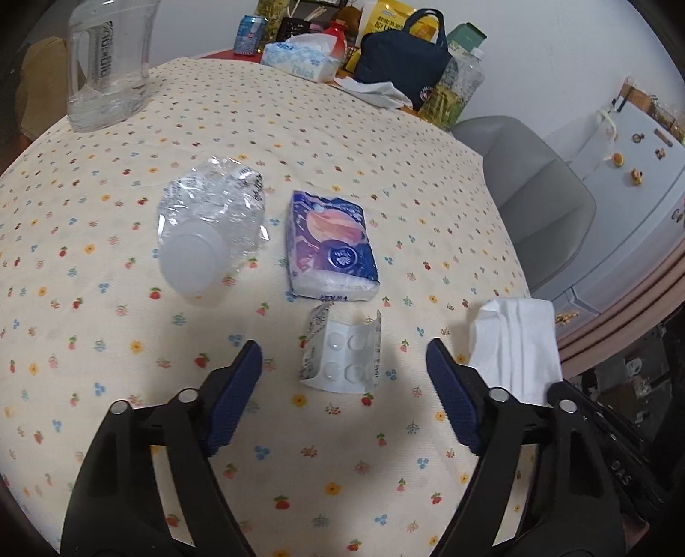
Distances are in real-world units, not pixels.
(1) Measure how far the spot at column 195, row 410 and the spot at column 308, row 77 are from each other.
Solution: Approx. 20.6 inches.
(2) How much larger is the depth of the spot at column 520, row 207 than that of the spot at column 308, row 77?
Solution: Approx. 6.3 inches.
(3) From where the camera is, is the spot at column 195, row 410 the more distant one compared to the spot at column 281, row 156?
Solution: No.
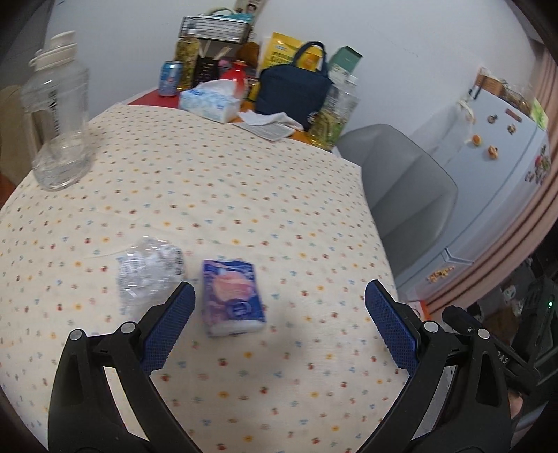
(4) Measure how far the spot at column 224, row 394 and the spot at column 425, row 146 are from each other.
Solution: Approx. 51.9 inches.
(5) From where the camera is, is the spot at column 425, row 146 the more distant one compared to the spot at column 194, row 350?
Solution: Yes.
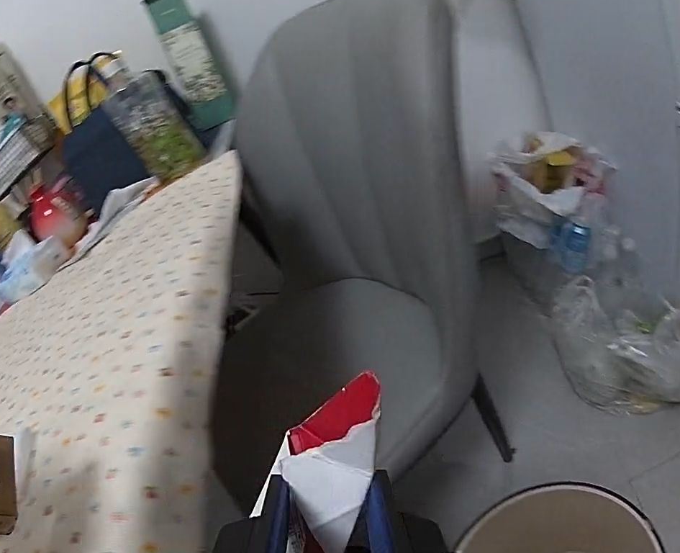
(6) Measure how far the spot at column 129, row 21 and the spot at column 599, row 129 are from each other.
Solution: Approx. 42.7 inches.
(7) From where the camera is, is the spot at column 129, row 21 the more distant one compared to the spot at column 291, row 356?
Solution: Yes.
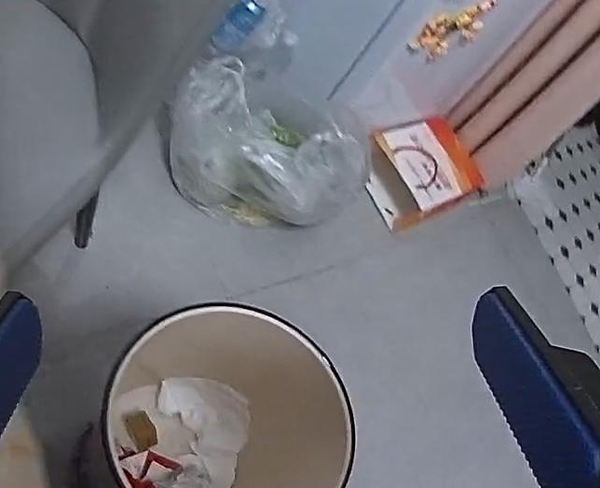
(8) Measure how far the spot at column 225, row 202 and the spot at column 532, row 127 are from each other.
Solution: Approx. 29.3 inches.
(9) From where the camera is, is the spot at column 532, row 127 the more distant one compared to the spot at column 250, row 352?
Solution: Yes.
